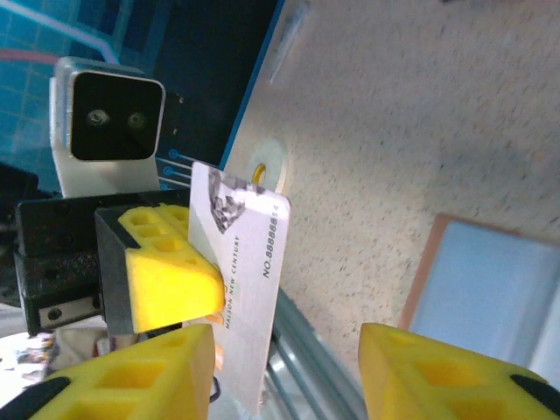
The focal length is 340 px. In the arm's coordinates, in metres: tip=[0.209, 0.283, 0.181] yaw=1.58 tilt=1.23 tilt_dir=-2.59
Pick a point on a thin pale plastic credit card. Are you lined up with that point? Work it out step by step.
Thin pale plastic credit card: at (241, 262)
Where the gripper would land if lowered vertically: (547, 361)
Offset right in the picture ≈ -0.021 m
Offset up in the picture ≈ 0.028 m
Picture right, in the arm's axes = (cos(yaw), sin(yaw)) = (cos(1.58), sin(1.58)) = (-0.009, 1.000)
Picture up, in the arm's axes = (-sin(yaw), cos(yaw)) = (-1.000, -0.009)
Move = offset right × picture right + offset up × picture up = -0.021 × (-0.009, 1.000) + 0.028 × (-1.000, -0.009) = (-0.028, -0.021) m
Target = tip + move = (0.209, 0.283) + (-0.028, -0.021) = (0.181, 0.262) m
Distance to move = √((-0.028)² + (-0.021)²) = 0.035 m
Lined up (within 0.02 m)? 0.035 ≥ 0.02, so no
